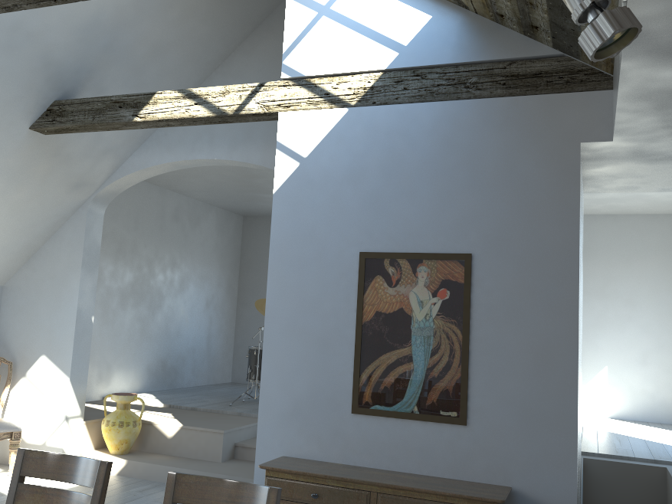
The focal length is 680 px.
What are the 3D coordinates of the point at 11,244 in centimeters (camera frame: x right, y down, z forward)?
(-326, -7, 677)

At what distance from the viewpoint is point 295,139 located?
4.78 metres

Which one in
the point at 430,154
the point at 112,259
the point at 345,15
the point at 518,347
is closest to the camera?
the point at 518,347

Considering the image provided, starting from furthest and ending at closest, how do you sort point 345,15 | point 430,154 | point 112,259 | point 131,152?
point 112,259 > point 131,152 > point 345,15 > point 430,154

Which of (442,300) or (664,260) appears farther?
(664,260)

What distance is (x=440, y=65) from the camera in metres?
4.50

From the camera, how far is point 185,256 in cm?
1047

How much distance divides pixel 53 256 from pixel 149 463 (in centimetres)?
234

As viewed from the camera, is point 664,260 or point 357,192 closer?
point 357,192

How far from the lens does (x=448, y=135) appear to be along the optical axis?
4400 mm

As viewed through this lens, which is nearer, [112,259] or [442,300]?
[442,300]

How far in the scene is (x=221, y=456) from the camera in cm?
689

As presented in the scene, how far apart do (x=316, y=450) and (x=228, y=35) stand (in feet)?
12.9

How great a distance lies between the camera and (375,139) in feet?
15.0

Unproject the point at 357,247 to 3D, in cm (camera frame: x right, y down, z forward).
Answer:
(14, -3, 452)

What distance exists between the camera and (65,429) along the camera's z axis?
6.73 metres

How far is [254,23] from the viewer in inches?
253

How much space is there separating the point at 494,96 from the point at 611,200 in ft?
17.8

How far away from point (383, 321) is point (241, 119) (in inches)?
75.0

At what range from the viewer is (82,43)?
5.35 metres

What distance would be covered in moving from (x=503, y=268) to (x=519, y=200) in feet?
1.42

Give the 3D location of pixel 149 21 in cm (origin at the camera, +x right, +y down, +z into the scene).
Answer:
(-155, -192, 560)

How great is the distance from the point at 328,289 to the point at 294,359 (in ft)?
1.72
